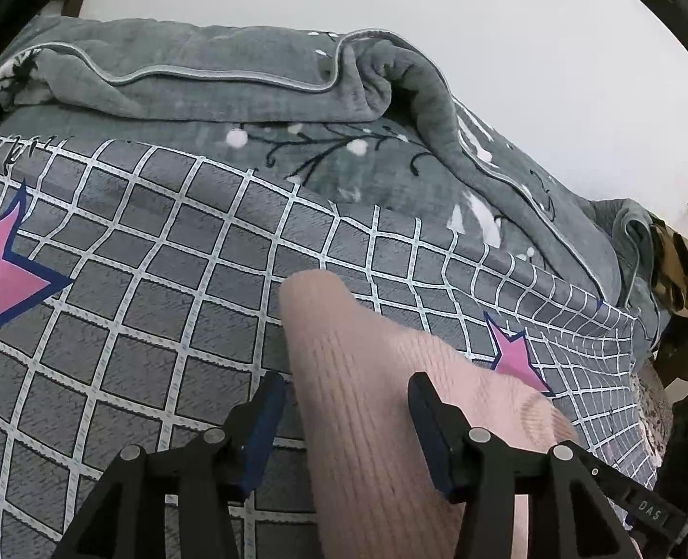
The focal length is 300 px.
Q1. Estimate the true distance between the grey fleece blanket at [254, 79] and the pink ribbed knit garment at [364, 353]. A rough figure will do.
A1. about 10 in

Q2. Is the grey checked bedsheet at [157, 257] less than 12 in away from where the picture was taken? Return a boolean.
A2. true

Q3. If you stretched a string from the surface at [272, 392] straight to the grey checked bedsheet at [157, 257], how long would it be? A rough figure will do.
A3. about 5 in

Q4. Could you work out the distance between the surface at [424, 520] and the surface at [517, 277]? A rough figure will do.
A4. about 12 in

